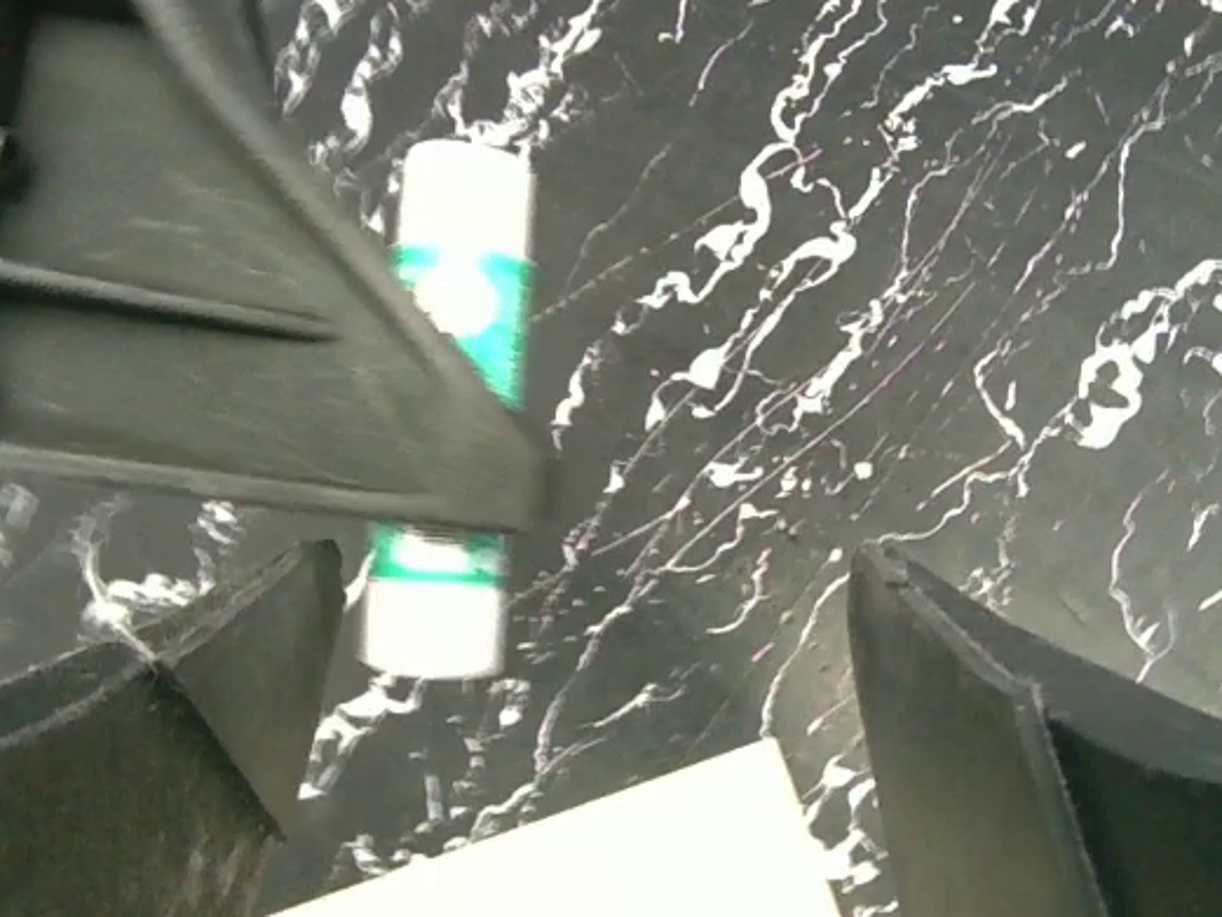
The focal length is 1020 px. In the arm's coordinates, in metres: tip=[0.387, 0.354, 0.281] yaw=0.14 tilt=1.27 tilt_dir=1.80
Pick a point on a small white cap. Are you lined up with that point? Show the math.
Small white cap: pixel (470, 184)
Spot straight below the gripper: (800, 739)
Gap right in the image ≈ -0.008 m
Gap up in the image ≈ 0.049 m
Image right, in the arm's axes = (cos(yaw), sin(yaw)) = (cos(0.14), sin(0.14)) = (0.990, 0.140)
Image up, in the arm's axes = (-sin(yaw), cos(yaw)) = (-0.140, 0.990)
Move = gap right × image right + gap up × image up = -0.008 × (0.990, 0.140) + 0.049 × (-0.140, 0.990) = (-0.015, 0.047) m
New position = tip + move = (0.387, 0.354) + (-0.015, 0.047) = (0.372, 0.401) m
Length of the move = √((-0.015)² + 0.047²) = 0.049 m
Lined up (within 0.02 m)? 0.049 ≥ 0.02, so no
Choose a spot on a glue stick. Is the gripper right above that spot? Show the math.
Glue stick: pixel (437, 599)
Spot straight below the gripper: (800, 739)
Gap right in the image ≈ -0.017 m
Gap up in the image ≈ -0.007 m (measured parallel to the ground, though from here the point appears above the landing spot)
Image right, in the arm's axes = (cos(yaw), sin(yaw)) = (cos(0.14), sin(0.14)) = (0.990, 0.140)
Image up, in the arm's axes = (-sin(yaw), cos(yaw)) = (-0.140, 0.990)
Move = gap right × image right + gap up × image up = -0.017 × (0.990, 0.140) + (-0.007) × (-0.140, 0.990) = (-0.016, -0.009) m
New position = tip + move = (0.387, 0.354) + (-0.016, -0.009) = (0.371, 0.345) m
Length of the move = √((-0.016)² + (-0.009)²) = 0.018 m
Lined up (within 0.02 m)? 0.018 < 0.02, so yes
